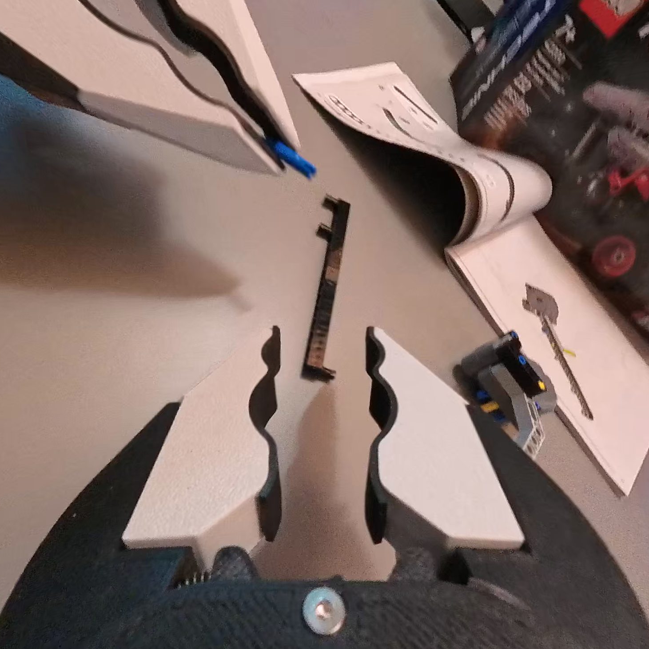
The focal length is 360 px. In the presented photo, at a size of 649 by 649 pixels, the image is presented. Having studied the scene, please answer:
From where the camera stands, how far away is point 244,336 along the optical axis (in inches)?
6.75

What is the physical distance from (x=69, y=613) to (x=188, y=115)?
0.128m

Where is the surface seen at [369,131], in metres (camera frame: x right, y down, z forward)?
(0.030, -0.130, 0.262)

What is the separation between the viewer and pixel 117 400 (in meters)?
0.138

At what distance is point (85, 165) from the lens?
0.588 ft

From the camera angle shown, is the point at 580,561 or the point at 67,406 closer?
the point at 580,561

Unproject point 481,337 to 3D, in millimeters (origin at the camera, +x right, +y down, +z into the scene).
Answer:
(103, 10, 236)

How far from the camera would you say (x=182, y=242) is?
0.182 meters

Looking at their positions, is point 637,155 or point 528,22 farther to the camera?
point 528,22

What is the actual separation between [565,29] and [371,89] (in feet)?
0.434

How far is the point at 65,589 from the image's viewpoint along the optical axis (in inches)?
2.00

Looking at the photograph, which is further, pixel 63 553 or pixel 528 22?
pixel 528 22

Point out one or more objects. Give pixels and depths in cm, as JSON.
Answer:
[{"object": "small grey assembly", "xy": [506, 378], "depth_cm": 18.7}, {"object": "black beam", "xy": [326, 290], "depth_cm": 19.5}, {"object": "desk", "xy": [35, 373], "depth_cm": 13.2}, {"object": "open instruction booklet", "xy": [543, 327], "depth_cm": 26.3}]

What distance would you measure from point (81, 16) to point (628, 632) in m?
0.174

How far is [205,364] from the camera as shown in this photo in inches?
6.22

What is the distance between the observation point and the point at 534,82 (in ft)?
0.931

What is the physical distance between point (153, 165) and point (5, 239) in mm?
77

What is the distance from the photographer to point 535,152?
0.303 metres
